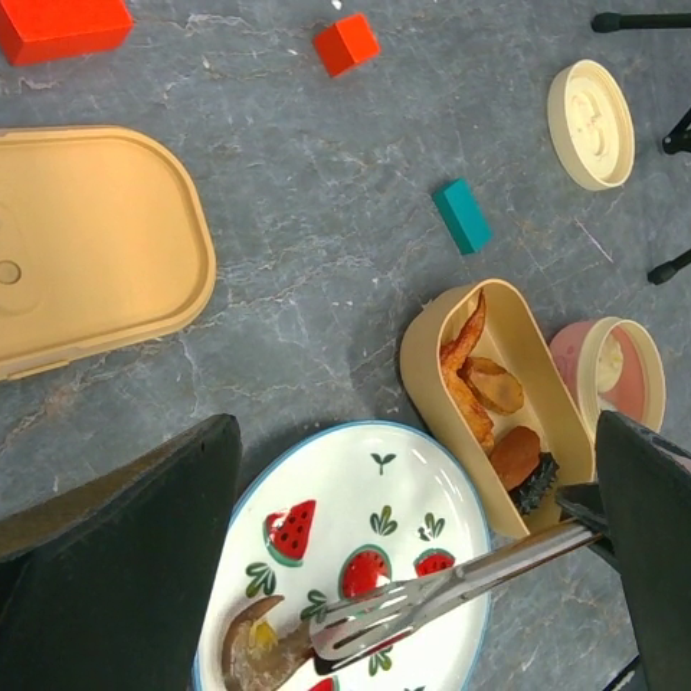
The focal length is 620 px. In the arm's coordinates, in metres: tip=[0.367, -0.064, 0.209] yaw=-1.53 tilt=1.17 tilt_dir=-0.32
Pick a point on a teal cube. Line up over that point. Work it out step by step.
Teal cube: at (462, 216)
Where the gripper would land: (150, 437)
Error right in the picture ~ 0.201 m
Error up in the picture ~ 0.156 m
Picture right, in the arm's axes = (cos(yaw), sin(yaw)) = (cos(-1.53), sin(-1.53)) = (0.041, -0.999)
Picture up, in the arm's axes = (-sin(yaw), cos(yaw)) = (0.999, 0.041)
Move = error right * picture right + error up * picture up = 0.201 * (0.041, -0.999) + 0.156 * (0.999, 0.041) = (0.164, -0.194) m
Target = tip + move = (0.367, -0.064) + (0.164, -0.194) = (0.531, -0.258) m
Length of the move = sqrt(0.164**2 + (-0.194)**2) = 0.254 m
Lined up before moving (within 0.02 m)? 0.254 >= 0.02, so no
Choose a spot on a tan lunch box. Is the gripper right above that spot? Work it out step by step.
Tan lunch box: at (559, 398)
Where the gripper would land: (150, 437)
Error right in the picture ~ 0.285 m
Error up in the picture ~ 0.029 m
Picture right, in the arm's axes = (cos(yaw), sin(yaw)) = (cos(-1.53), sin(-1.53)) = (0.041, -0.999)
Picture up, in the arm's axes = (-sin(yaw), cos(yaw)) = (0.999, 0.041)
Move = error right * picture right + error up * picture up = 0.285 * (0.041, -0.999) + 0.029 * (0.999, 0.041) = (0.041, -0.284) m
Target = tip + move = (0.367, -0.064) + (0.041, -0.284) = (0.408, -0.348) m
Length of the move = sqrt(0.041**2 + (-0.284)**2) = 0.287 m
Lined up (within 0.02 m)? 0.287 >= 0.02, so no
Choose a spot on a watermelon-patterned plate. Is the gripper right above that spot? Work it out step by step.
Watermelon-patterned plate: at (416, 497)
Where the gripper would land: (150, 437)
Error right in the picture ~ 0.167 m
Error up in the picture ~ -0.038 m
Picture right, in the arm's axes = (cos(yaw), sin(yaw)) = (cos(-1.53), sin(-1.53)) = (0.041, -0.999)
Picture up, in the arm's axes = (-sin(yaw), cos(yaw)) = (0.999, 0.041)
Move = error right * picture right + error up * picture up = 0.167 * (0.041, -0.999) + (-0.038) * (0.999, 0.041) = (-0.031, -0.168) m
Target = tip + move = (0.367, -0.064) + (-0.031, -0.168) = (0.336, -0.232) m
Length of the move = sqrt((-0.031)**2 + (-0.168)**2) = 0.171 m
Lined up (within 0.02 m)? 0.171 >= 0.02, so no
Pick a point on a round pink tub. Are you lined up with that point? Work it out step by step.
Round pink tub: at (611, 375)
Where the gripper would land: (150, 437)
Error right in the picture ~ 0.360 m
Error up in the picture ~ 0.052 m
Picture right, in the arm's axes = (cos(yaw), sin(yaw)) = (cos(-1.53), sin(-1.53)) = (0.041, -0.999)
Picture up, in the arm's axes = (-sin(yaw), cos(yaw)) = (0.999, 0.041)
Move = error right * picture right + error up * picture up = 0.360 * (0.041, -0.999) + 0.052 * (0.999, 0.041) = (0.067, -0.358) m
Target = tip + move = (0.367, -0.064) + (0.067, -0.358) = (0.434, -0.422) m
Length of the move = sqrt(0.067**2 + (-0.358)**2) = 0.364 m
Lined up (within 0.02 m)? 0.364 >= 0.02, so no
